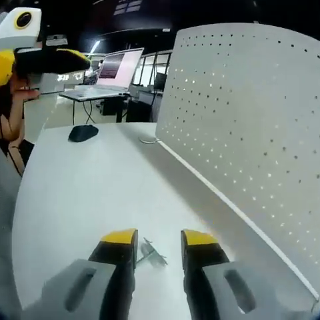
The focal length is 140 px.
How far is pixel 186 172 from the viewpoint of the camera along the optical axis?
325 mm

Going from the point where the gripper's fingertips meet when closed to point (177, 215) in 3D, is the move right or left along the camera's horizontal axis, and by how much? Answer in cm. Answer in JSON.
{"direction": "right", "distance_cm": 2.1}

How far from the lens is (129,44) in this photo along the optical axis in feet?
1.89

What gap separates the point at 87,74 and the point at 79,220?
5.40 metres

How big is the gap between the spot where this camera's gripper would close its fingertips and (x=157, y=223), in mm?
73

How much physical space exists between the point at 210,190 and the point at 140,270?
0.697ft

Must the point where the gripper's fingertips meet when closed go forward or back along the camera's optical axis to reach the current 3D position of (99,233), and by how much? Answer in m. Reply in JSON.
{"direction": "forward", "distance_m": 0.028}

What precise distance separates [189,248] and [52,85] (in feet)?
19.90

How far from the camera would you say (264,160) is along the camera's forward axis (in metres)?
0.19

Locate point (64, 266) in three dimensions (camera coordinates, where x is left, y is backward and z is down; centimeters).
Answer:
(10.7, -9.7, 12.1)

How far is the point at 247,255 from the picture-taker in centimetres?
15.3

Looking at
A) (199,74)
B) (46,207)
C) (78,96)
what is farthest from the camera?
(78,96)

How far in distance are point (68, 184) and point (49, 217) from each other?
0.250ft

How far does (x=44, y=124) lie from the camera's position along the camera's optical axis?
2.01 metres

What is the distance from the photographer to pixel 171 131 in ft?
1.26

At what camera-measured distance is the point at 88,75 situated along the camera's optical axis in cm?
359.8

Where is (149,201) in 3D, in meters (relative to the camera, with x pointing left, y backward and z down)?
(0.017, -0.226, 0.069)

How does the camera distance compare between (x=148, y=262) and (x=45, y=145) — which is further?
(x=45, y=145)

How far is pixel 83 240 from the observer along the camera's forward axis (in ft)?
0.45

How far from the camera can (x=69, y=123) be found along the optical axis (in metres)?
2.24

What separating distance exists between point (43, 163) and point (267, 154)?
1.422 feet

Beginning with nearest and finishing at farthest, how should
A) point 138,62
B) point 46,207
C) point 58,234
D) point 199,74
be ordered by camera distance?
1. point 58,234
2. point 46,207
3. point 199,74
4. point 138,62

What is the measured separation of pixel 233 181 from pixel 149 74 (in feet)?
19.58

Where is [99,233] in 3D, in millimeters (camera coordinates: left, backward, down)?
(79, -154, 95)

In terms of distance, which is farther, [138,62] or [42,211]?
[138,62]

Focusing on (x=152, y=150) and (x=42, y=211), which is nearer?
(x=42, y=211)

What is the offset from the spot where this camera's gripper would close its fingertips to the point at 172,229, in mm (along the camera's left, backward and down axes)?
(-10, -60, 42)
